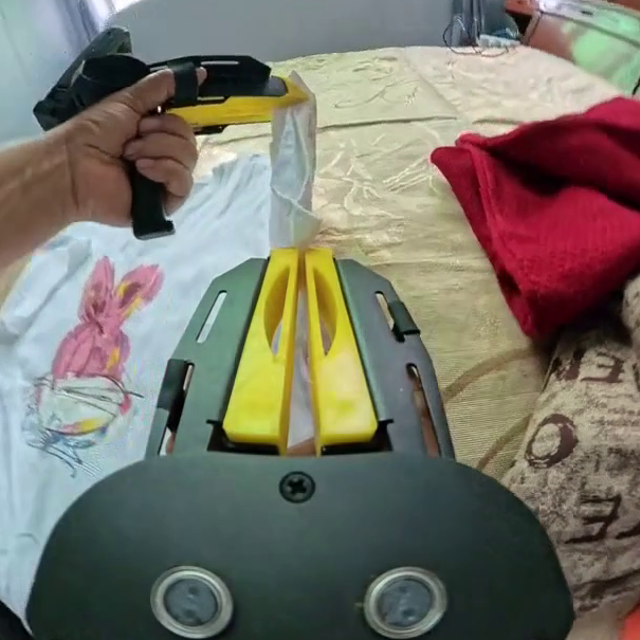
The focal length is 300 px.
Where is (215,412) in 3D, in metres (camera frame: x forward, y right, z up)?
(0.067, -0.024, -0.022)

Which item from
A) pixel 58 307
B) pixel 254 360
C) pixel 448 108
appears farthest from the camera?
pixel 448 108

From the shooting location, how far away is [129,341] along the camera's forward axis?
30.9 centimetres

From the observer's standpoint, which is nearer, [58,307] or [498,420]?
[498,420]

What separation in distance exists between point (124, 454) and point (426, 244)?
0.401 meters

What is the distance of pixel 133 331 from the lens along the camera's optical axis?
315 mm

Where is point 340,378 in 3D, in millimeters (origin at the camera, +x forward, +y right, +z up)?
(76, 5, -15)

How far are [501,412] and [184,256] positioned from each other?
1.332 feet

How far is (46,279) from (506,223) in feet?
2.303

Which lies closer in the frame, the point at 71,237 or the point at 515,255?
the point at 515,255

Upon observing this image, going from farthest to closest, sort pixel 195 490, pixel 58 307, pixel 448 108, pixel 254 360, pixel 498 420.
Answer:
pixel 448 108 > pixel 58 307 > pixel 498 420 > pixel 254 360 > pixel 195 490

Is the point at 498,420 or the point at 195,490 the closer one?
the point at 195,490

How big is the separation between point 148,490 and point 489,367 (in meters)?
0.278

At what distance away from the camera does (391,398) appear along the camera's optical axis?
2.82 inches

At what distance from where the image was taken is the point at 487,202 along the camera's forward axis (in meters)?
0.307

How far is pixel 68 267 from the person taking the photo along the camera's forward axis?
39.5cm

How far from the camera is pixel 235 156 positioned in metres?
0.518

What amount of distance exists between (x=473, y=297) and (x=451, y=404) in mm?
117

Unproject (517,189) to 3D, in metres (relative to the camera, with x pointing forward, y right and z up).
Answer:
(0.297, 0.249, 0.148)

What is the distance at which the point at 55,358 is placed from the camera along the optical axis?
30.3 centimetres

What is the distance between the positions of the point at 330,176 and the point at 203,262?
24.3 cm

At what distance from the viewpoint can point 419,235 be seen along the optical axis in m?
0.344

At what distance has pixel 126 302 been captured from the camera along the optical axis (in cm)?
33.9
